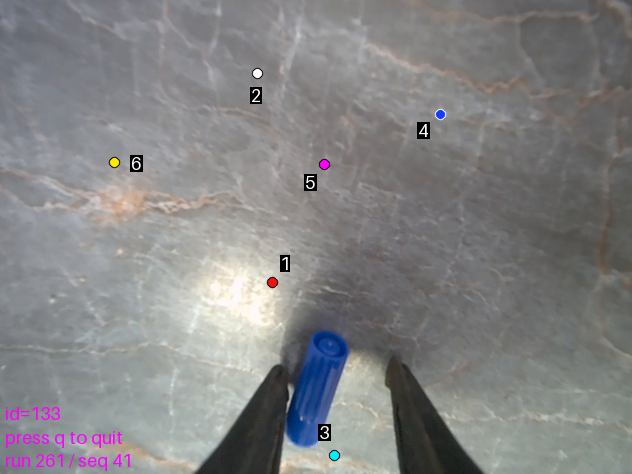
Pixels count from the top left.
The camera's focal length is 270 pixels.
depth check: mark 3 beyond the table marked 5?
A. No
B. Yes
B
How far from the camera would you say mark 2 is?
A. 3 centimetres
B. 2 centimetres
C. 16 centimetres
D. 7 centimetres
D
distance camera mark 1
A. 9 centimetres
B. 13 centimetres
A
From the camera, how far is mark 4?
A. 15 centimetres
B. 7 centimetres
B
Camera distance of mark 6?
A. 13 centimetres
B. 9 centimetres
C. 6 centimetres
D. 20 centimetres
B
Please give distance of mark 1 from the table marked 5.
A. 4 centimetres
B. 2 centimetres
A
